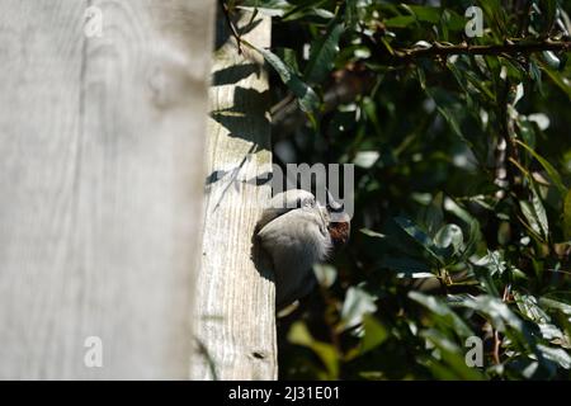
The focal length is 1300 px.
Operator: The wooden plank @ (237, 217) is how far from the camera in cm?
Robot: 96.5 cm
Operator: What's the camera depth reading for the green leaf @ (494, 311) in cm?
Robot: 85.4 cm
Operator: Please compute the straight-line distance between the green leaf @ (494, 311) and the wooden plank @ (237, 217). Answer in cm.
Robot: 21.4 cm
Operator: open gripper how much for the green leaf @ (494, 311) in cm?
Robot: 1.5 cm
